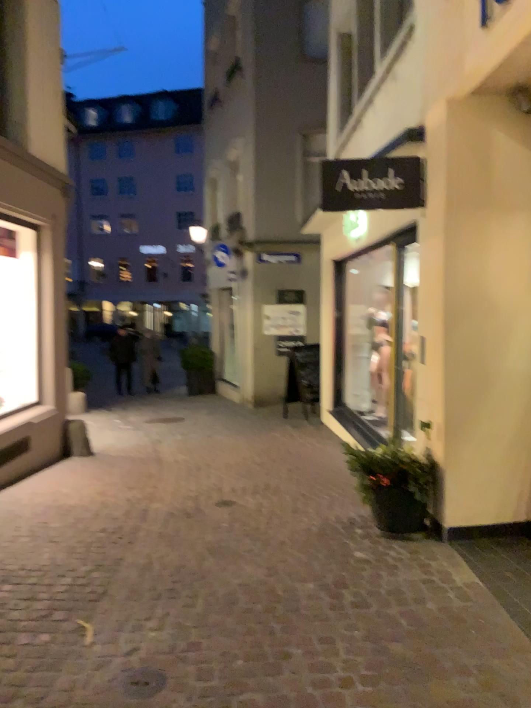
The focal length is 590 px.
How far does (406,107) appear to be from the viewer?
4422 mm

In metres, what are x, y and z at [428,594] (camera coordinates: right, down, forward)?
(0.85, 1.29, 3.06)

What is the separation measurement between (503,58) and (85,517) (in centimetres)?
406

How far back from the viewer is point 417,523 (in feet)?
13.2

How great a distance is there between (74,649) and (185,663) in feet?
1.72

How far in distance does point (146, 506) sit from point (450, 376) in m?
2.61

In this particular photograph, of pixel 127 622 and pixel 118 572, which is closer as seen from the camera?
pixel 127 622

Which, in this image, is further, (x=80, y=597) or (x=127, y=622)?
(x=80, y=597)

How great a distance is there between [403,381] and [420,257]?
112 centimetres

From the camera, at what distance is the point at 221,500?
194 inches

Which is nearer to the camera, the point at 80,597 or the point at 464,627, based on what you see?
the point at 464,627

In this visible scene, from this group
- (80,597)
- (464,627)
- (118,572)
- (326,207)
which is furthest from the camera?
(326,207)

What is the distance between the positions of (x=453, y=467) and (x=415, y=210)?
6.33 ft

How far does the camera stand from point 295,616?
113 inches

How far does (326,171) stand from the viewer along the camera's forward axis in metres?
4.34

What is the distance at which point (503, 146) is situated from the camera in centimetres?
379

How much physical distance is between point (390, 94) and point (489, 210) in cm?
152

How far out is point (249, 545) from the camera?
153 inches

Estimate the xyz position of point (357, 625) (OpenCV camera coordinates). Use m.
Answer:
(0.43, 1.31, 2.76)

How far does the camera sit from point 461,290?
3.84m

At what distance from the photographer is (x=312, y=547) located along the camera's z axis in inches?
150

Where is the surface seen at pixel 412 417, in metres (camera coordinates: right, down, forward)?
(1.14, 0.55, 4.56)

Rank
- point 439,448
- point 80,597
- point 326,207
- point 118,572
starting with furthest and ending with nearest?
point 326,207, point 439,448, point 118,572, point 80,597
